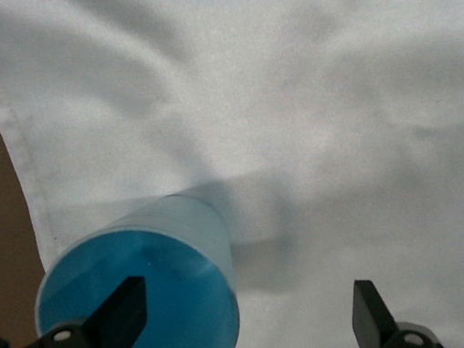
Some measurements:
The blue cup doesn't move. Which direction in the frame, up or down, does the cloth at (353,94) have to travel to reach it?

Down

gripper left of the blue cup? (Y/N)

N

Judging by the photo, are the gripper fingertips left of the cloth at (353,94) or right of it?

Left

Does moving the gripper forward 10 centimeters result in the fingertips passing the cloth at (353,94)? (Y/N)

Y

